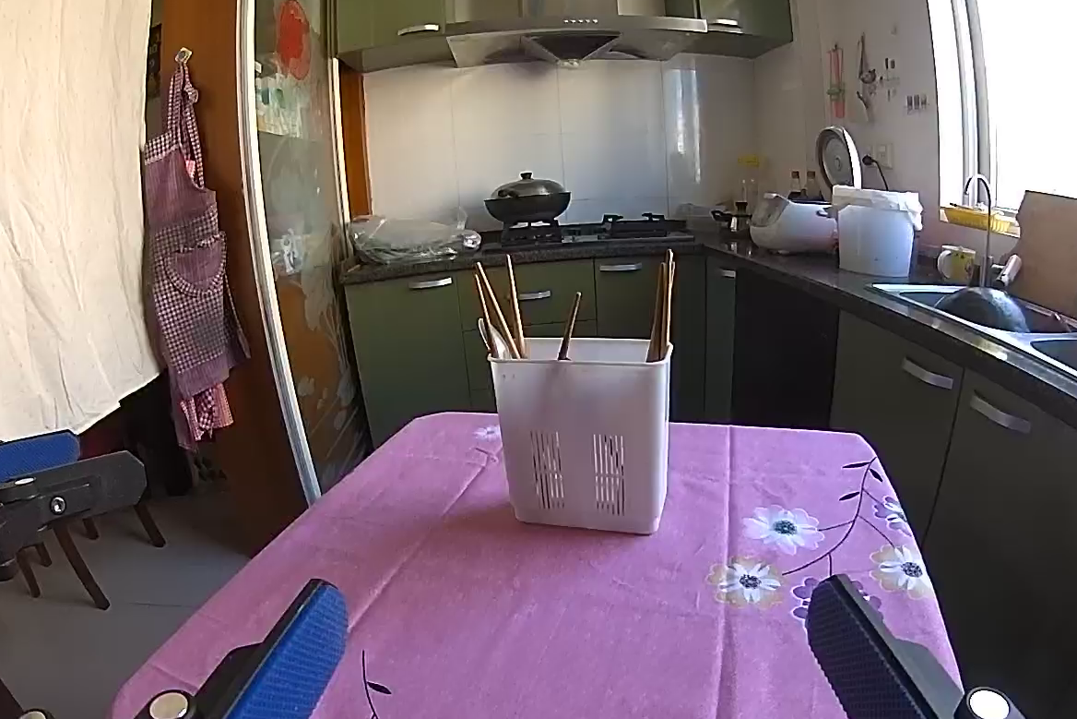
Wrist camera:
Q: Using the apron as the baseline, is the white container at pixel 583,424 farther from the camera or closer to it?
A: Closer
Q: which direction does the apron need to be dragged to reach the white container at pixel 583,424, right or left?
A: Right
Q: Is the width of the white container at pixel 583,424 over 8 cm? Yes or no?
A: Yes
